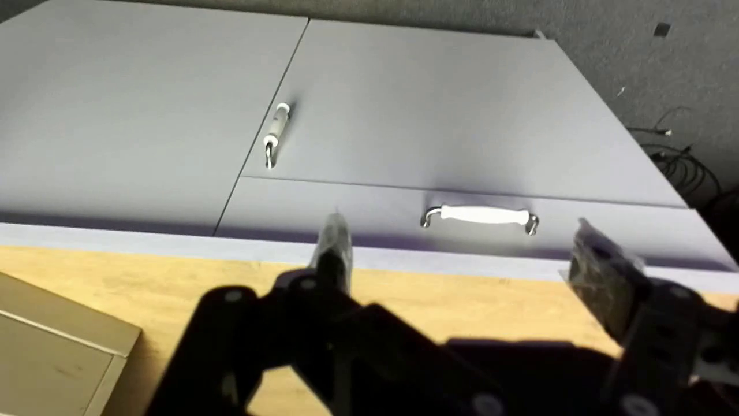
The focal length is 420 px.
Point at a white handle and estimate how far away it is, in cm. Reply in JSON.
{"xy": [485, 214], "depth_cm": 47.4}
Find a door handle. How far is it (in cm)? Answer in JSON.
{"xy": [277, 127], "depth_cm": 55.1}
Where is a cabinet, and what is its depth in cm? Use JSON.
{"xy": [52, 364], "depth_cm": 40.7}
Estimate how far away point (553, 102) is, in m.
0.736
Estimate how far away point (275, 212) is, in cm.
46.8
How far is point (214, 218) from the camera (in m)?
0.453
